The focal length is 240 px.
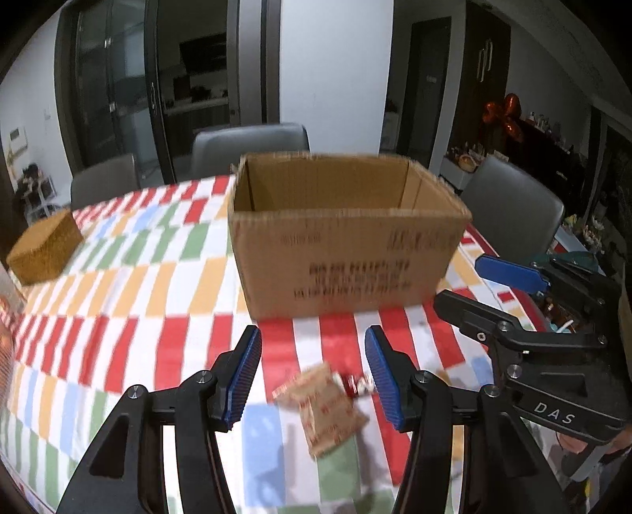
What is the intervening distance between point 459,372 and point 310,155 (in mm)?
330

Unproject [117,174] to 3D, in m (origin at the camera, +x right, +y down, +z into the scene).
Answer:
(-0.639, -0.306, 0.555)

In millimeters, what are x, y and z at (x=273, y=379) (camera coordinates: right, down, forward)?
(-41, 117, 236)

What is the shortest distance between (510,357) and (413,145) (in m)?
3.52

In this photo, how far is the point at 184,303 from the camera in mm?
300

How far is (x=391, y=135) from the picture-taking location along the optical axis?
3.06m

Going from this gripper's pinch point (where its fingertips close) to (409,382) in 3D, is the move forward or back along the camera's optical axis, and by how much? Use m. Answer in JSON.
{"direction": "back", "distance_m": 0.055}

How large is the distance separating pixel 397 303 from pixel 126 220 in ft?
1.99

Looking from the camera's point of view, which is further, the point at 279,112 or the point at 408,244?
the point at 279,112

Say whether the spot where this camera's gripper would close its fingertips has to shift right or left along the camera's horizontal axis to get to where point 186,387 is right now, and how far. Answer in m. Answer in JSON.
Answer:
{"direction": "left", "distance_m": 0.043}

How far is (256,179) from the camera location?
298 mm

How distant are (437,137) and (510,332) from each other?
2.92 meters

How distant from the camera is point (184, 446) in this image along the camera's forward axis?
45 mm

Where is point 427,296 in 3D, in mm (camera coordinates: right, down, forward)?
(151, 37, 293)

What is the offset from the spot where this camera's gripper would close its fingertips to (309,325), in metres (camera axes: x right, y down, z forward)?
(-0.005, 0.033, 0.157)

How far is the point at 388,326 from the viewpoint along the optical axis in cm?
28.7

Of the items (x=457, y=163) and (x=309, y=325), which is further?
(x=457, y=163)

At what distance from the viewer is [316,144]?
50.35 inches

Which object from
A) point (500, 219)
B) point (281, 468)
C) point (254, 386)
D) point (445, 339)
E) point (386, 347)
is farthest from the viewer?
point (500, 219)

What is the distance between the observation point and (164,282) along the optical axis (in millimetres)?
325

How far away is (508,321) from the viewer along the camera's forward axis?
0.283ft

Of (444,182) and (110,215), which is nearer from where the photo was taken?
(110,215)

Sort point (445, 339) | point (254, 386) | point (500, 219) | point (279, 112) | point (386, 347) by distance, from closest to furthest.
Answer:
point (386, 347) → point (254, 386) → point (445, 339) → point (500, 219) → point (279, 112)

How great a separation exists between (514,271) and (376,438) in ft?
0.64

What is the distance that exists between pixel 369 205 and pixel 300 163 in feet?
0.41

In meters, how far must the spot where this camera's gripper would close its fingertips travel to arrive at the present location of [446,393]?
0.08

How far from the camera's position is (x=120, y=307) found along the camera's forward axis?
0.930ft
